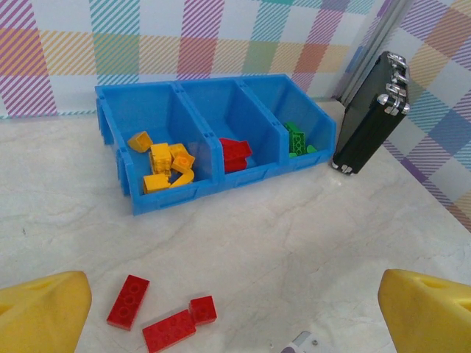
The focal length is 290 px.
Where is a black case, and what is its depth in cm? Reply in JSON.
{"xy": [371, 111], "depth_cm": 58.3}
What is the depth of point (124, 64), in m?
0.61
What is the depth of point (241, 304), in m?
0.44
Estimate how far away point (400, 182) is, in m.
0.74
